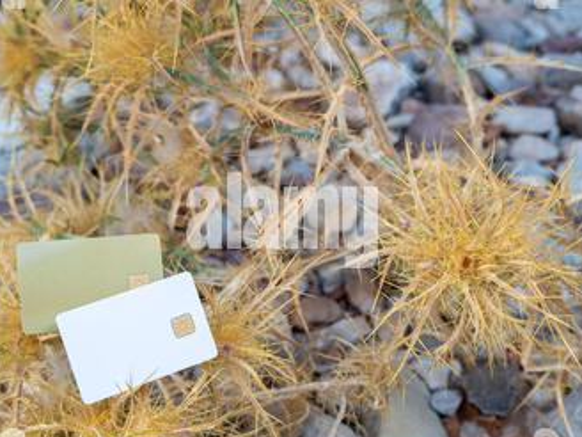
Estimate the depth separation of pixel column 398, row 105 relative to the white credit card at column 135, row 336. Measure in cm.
Approximately 40.2 centimeters.
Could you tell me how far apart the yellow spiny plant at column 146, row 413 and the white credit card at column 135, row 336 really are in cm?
Roughly 4.5 centimeters in a straight line.
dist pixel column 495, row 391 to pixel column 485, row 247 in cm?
About 18.9 centimeters, straight-line.
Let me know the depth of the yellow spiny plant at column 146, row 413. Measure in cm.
That's 79.8 centimeters.
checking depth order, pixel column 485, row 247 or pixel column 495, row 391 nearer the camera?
Looks like pixel column 485, row 247.
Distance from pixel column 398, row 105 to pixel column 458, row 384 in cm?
Close to 32.4 centimeters.
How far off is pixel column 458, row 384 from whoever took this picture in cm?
97.1 centimeters, roughly.
